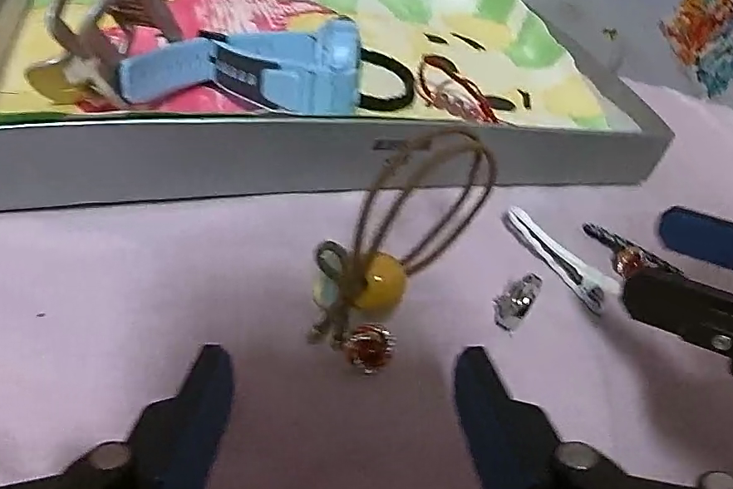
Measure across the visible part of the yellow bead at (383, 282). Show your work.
Physical size ~ 1.6 cm
Opposite edges: (373, 313), (393, 258)
Size in pixels = sqrt((393 - 373)**2 + (313 - 258)**2) = 59 px
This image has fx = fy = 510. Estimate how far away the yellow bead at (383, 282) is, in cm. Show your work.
Depth = focal length * physical size / size in pixels = 510 * 1.6 / 59 = 13.8 cm
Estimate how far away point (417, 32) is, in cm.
32.3
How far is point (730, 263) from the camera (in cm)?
15.8
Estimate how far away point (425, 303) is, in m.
0.167
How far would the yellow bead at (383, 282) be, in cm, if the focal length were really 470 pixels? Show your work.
Depth = focal length * physical size / size in pixels = 470 * 1.6 / 59 = 12.7 cm
